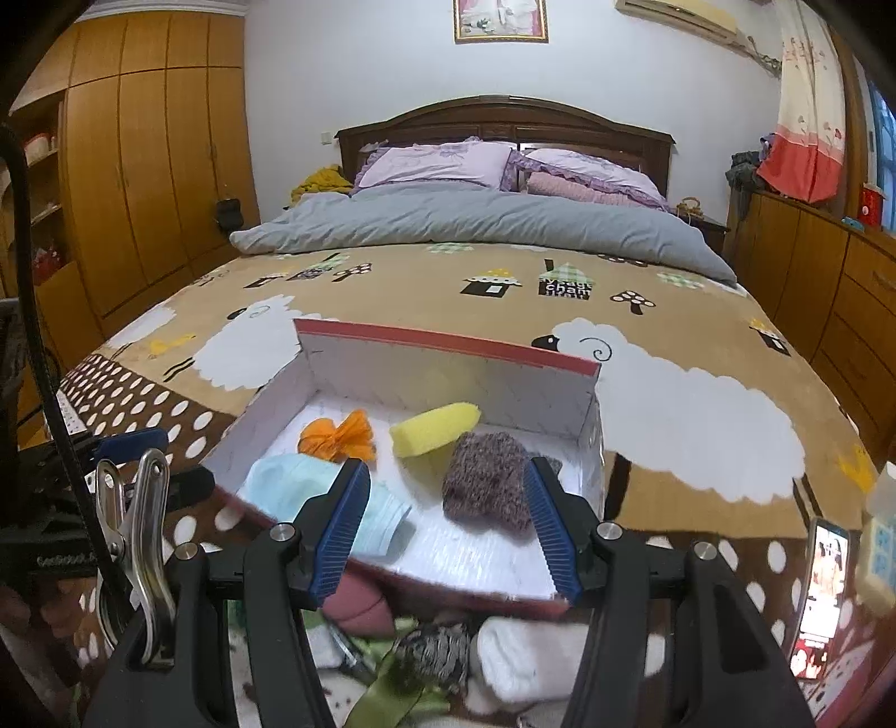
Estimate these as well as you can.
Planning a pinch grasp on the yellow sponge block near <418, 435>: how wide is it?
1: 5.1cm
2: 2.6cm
2
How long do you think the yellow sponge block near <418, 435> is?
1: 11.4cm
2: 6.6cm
2
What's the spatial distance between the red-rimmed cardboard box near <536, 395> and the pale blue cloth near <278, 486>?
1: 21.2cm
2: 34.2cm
1
